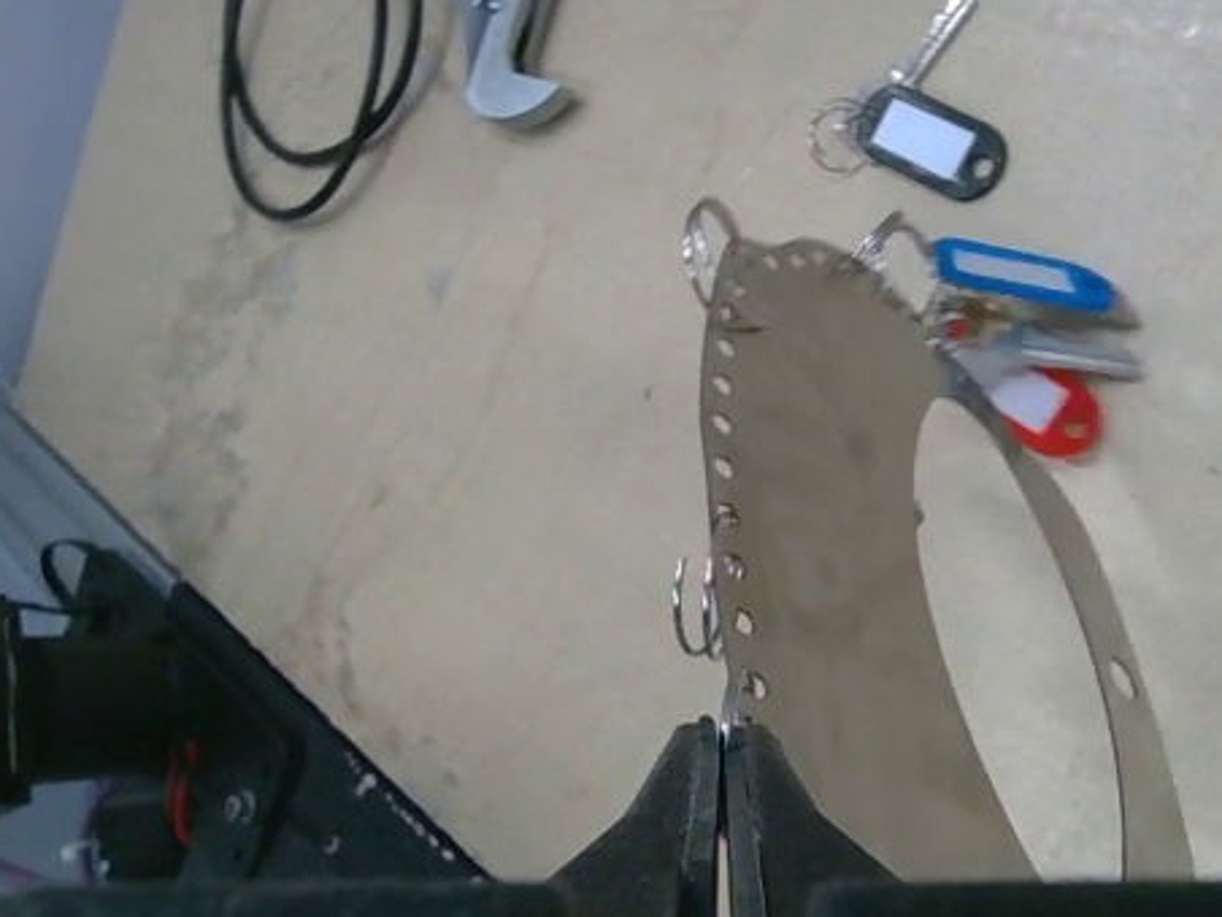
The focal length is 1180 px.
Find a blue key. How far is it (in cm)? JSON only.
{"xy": [993, 269], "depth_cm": 29.8}
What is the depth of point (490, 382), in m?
0.43
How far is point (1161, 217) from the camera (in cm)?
29.3
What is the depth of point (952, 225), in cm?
32.6
